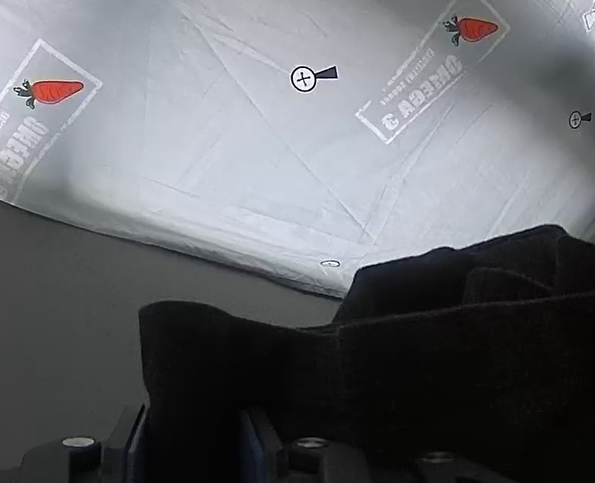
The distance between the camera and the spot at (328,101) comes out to 670 millimetres.
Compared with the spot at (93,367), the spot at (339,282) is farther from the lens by 403 millimetres.
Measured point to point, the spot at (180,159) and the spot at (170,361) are 554 millimetres apart.
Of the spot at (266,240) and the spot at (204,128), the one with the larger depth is the spot at (266,240).
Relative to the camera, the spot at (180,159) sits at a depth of 665 millimetres.
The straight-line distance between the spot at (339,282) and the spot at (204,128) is 359 millimetres.
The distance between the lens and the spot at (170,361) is 135 millimetres.
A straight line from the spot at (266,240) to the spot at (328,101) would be 218 millimetres long.
